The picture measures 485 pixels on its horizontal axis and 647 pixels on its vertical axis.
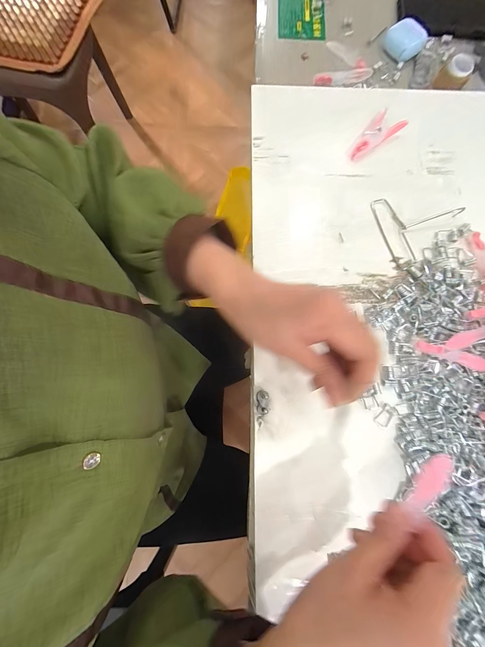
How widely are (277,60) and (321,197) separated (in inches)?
9.84

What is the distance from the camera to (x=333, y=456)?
26.5cm

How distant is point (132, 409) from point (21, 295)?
0.350ft

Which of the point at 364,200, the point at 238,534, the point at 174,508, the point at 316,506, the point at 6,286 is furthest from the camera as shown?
the point at 238,534

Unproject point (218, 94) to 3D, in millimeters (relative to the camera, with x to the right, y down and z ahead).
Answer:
(-115, -1047, 1287)

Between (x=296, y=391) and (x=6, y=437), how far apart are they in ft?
0.770

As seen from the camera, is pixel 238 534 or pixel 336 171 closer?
pixel 336 171

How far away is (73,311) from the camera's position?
6.99 inches

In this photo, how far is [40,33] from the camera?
2.594 ft

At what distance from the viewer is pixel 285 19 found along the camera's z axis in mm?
415

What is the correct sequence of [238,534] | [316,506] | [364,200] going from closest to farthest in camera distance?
[316,506]
[364,200]
[238,534]

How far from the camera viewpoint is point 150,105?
50.02 inches

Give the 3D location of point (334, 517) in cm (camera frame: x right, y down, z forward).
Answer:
(8.7, 18.8, 25.1)

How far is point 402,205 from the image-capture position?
332 mm

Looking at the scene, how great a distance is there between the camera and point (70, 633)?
0.482 feet

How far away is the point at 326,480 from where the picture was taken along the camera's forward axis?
0.851 ft

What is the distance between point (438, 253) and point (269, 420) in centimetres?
26.9

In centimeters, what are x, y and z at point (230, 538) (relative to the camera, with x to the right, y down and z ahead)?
(-2.5, 40.8, 48.3)

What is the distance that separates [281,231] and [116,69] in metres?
1.679

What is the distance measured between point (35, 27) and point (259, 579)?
1.377 meters

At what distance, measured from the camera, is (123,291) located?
218 millimetres

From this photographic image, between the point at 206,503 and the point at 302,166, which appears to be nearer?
the point at 302,166

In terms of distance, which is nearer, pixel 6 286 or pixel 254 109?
pixel 6 286
